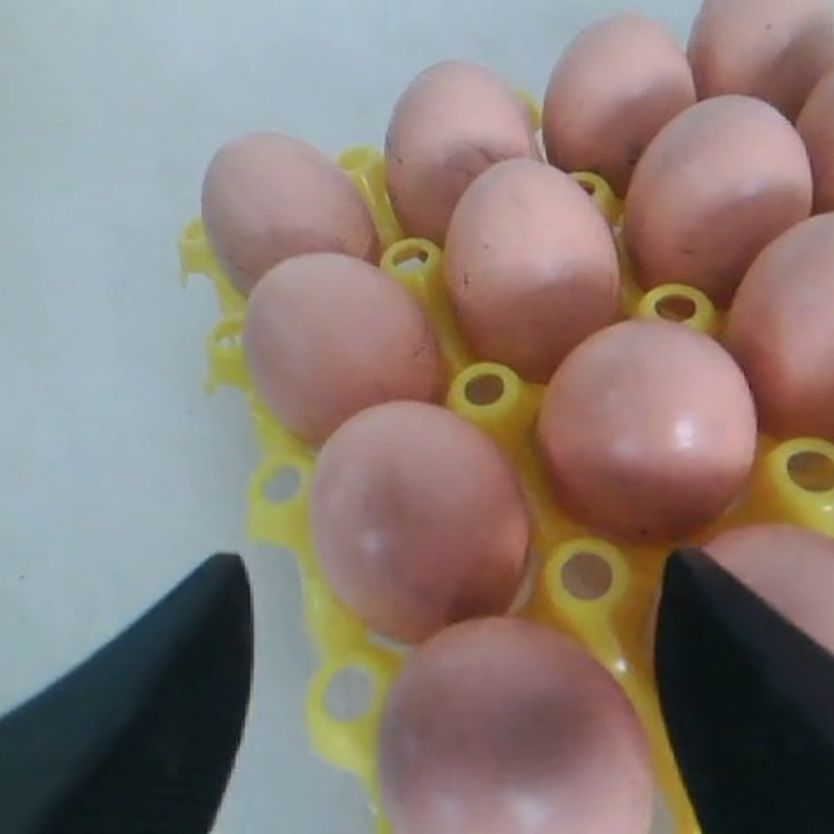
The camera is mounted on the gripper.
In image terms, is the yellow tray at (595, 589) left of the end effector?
no

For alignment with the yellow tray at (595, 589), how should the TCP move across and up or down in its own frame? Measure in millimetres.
27 mm to the right, 22 mm down

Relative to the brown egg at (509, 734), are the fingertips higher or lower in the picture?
higher

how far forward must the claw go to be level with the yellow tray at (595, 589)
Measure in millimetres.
37 mm

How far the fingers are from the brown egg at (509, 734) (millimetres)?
18 mm

